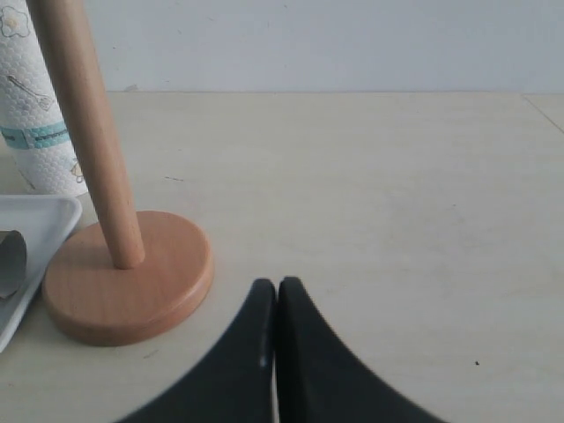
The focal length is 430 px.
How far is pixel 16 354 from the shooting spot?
300 millimetres

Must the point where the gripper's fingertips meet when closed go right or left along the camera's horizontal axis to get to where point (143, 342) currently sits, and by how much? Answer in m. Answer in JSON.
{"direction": "left", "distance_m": 0.096}

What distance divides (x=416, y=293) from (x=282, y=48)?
41.4 cm

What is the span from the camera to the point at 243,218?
0.418 m

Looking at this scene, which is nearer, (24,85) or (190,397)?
(190,397)

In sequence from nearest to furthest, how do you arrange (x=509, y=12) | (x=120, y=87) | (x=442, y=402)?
(x=442, y=402)
(x=509, y=12)
(x=120, y=87)

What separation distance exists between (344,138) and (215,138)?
0.530ft

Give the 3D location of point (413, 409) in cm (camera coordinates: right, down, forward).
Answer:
(1.9, 3.1, 6.3)

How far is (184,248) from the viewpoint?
1.171 feet

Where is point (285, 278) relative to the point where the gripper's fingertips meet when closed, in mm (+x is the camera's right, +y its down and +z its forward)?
(4, 37, 229)

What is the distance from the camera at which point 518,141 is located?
1.748 feet

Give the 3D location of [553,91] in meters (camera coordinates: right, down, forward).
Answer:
(0.404, -0.150, 0.648)

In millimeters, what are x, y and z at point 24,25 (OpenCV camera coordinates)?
(-208, -136, 355)

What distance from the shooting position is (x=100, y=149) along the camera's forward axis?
0.277 meters

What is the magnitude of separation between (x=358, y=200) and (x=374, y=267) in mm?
94

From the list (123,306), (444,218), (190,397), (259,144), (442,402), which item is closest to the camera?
(190,397)

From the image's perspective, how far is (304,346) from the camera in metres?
0.082

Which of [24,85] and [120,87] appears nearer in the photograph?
[24,85]

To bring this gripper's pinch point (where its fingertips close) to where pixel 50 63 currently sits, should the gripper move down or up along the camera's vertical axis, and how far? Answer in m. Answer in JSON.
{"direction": "up", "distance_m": 0.103}

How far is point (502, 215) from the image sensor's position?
417mm

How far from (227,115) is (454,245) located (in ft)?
1.141

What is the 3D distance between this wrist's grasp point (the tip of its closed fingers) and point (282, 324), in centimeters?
2.6

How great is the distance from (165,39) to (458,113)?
421 millimetres

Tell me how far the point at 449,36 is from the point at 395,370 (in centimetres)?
48.6

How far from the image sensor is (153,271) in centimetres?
33.6

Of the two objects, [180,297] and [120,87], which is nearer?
[180,297]

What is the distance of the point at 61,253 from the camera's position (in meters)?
0.353
